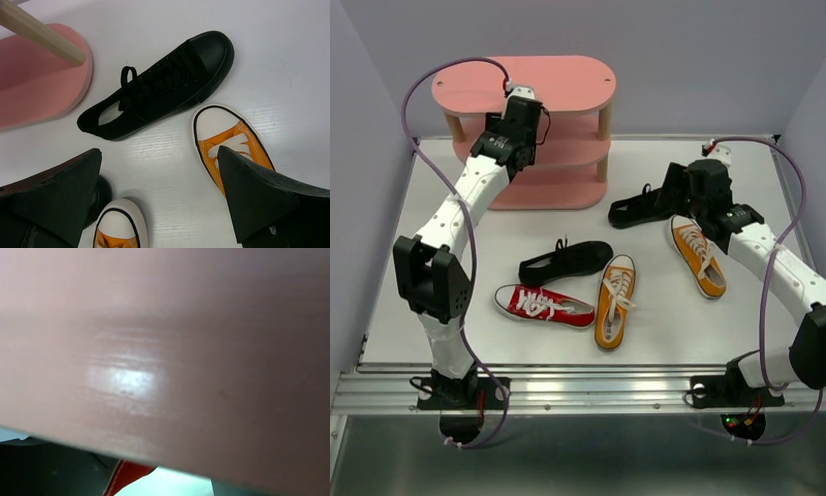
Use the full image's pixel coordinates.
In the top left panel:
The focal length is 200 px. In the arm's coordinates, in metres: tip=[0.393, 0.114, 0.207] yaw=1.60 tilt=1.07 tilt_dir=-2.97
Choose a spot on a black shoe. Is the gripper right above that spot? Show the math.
Black shoe: pixel (160, 87)
Spot straight below the gripper: (191, 156)
Gap right in the image ≈ -0.031 m
Gap up in the image ≈ 0.092 m
Image right, in the arm's axes = (cos(yaw), sin(yaw)) = (cos(1.60), sin(1.60)) = (-0.029, 1.000)
Image up, in the arm's axes = (-sin(yaw), cos(yaw)) = (-1.000, -0.029)
Move = gap right · image right + gap up · image up = -0.031 · (-0.029, 1.000) + 0.092 · (-1.000, -0.029) = (-0.091, -0.034) m
Target = tip + move = (0.393, 0.114) + (-0.091, -0.034) = (0.302, 0.080) m
Length of the move = √((-0.091)² + (-0.034)²) = 0.097 m
Lined up (within 0.02 m)? 0.097 ≥ 0.02, so no
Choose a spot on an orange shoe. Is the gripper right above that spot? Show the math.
Orange shoe: pixel (219, 124)
Spot straight below the gripper: (191, 156)
Gap right in the image ≈ 0.044 m
Gap up in the image ≈ 0.042 m
Image right, in the arm's axes = (cos(yaw), sin(yaw)) = (cos(1.60), sin(1.60)) = (-0.029, 1.000)
Image up, in the arm's axes = (-sin(yaw), cos(yaw)) = (-1.000, -0.029)
Move = gap right · image right + gap up · image up = 0.044 · (-0.029, 1.000) + 0.042 · (-1.000, -0.029) = (-0.043, 0.043) m
Target = tip + move = (0.393, 0.114) + (-0.043, 0.043) = (0.350, 0.157) m
Length of the move = √((-0.043)² + 0.043²) = 0.061 m
Lined up (within 0.02 m)? 0.061 ≥ 0.02, so no
